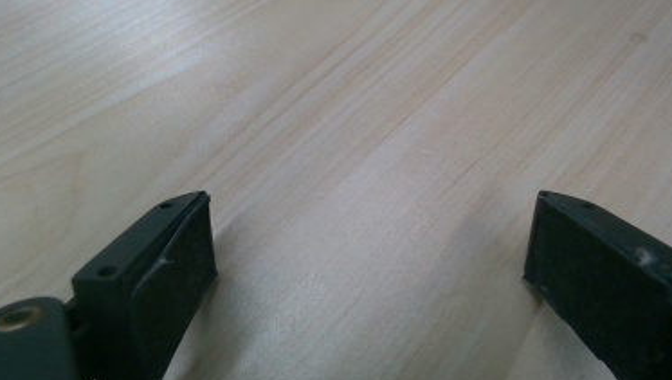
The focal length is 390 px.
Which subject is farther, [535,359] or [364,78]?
[364,78]

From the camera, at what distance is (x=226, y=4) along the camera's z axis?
0.156 meters

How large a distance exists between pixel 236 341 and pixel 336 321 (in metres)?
0.026

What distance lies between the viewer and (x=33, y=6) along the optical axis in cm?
15.5

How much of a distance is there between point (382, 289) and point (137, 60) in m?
0.119

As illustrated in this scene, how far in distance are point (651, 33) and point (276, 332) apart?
0.568 ft

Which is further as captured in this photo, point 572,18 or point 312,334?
point 572,18

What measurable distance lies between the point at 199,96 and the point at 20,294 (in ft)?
0.255

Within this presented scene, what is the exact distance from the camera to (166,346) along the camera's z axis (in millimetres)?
70

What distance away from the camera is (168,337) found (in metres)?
0.071

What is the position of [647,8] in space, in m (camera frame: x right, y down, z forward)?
(0.124, -0.072, 0.155)

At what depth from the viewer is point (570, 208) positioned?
8.0 cm

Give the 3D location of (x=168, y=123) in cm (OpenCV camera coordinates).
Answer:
(-5.6, -2.2, 13.0)

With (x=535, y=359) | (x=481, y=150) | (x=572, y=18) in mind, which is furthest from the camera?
(x=572, y=18)

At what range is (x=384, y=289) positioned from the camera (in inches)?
4.18

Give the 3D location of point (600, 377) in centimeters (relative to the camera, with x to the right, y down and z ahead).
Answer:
(6.5, 4.6, 9.7)

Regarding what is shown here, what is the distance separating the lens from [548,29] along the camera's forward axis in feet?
0.492

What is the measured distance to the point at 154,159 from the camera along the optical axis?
123 mm

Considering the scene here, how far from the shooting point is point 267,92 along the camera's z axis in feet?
0.445

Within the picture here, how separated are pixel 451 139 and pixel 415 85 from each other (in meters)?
0.025

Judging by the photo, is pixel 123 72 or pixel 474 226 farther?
pixel 123 72

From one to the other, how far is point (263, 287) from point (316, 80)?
7.4cm

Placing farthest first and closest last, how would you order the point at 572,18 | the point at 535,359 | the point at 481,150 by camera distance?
the point at 572,18 → the point at 481,150 → the point at 535,359
